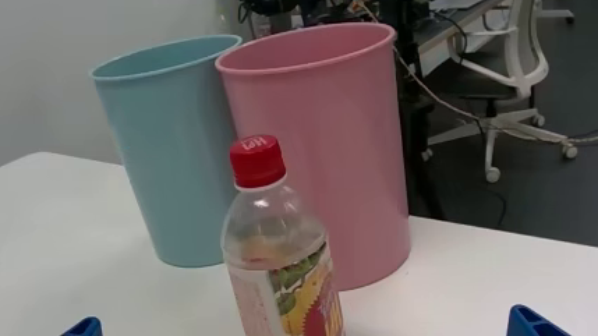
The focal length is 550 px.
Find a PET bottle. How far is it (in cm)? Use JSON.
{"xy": [292, 294], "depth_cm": 33.3}
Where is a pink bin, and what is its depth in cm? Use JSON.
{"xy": [322, 141], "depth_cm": 45.1}
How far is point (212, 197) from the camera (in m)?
0.568
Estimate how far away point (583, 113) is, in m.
2.828
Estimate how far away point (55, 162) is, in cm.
102.3
